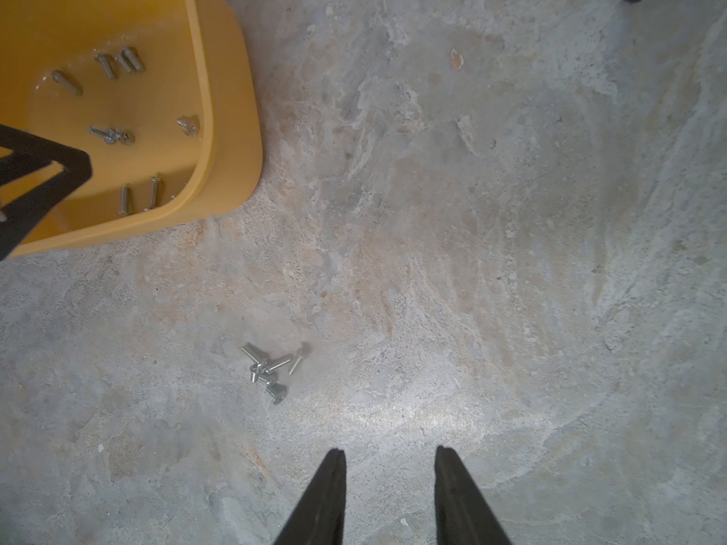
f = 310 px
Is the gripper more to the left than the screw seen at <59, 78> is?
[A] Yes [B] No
B
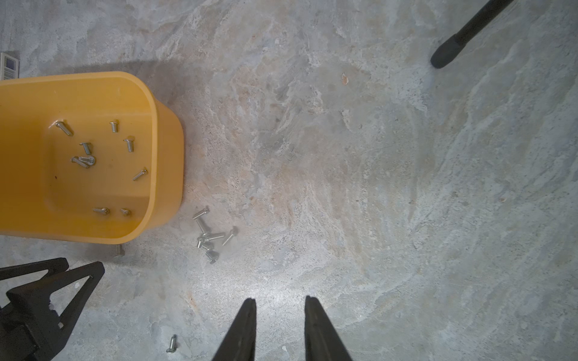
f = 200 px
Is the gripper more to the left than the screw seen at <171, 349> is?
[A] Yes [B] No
B
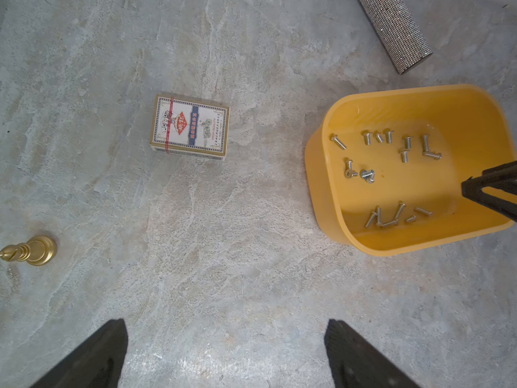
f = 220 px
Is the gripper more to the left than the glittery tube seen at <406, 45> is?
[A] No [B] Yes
B
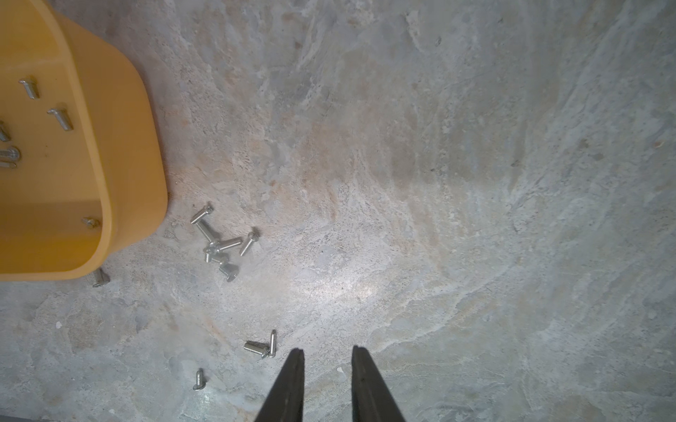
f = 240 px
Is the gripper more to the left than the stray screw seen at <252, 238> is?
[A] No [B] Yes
A
